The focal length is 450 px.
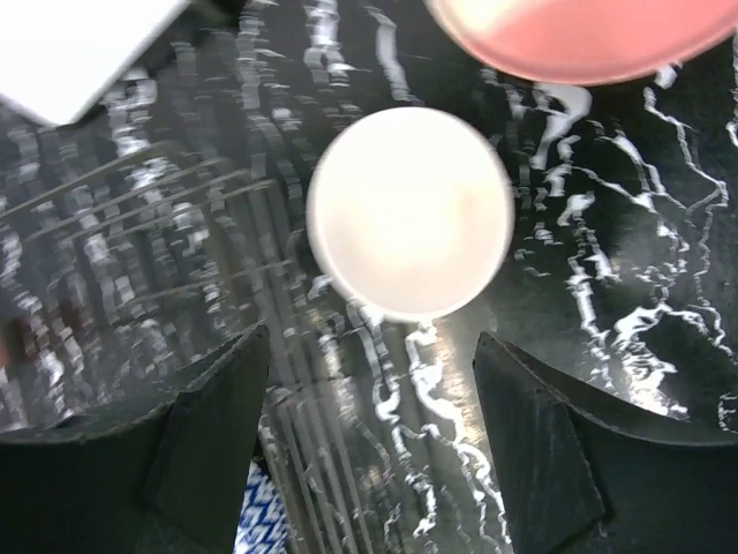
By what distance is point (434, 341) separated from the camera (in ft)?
1.06

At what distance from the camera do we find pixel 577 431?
7.4 centimetres

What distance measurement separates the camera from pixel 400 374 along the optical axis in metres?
0.34

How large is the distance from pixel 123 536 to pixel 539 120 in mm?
277

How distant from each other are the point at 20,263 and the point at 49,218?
3.53 inches

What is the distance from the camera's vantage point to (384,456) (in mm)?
362

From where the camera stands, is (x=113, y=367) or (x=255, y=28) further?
(x=113, y=367)

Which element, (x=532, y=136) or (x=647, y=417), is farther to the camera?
(x=532, y=136)

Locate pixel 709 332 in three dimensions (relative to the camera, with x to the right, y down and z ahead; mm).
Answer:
(190, 29, 252)

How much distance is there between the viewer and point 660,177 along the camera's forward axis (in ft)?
0.81

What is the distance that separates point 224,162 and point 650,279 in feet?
1.05

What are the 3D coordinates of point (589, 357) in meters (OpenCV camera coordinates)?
(0.135, 0.047, 0.281)

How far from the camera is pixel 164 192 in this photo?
0.41 metres

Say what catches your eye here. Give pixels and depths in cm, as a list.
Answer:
- pale pinkish-cream round plate [577, 34]: 24.5 cm

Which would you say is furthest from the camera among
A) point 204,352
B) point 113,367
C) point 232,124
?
point 113,367

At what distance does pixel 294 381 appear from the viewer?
15.19 inches

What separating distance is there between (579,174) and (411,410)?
0.20 m

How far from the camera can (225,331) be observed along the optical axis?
1.342 ft
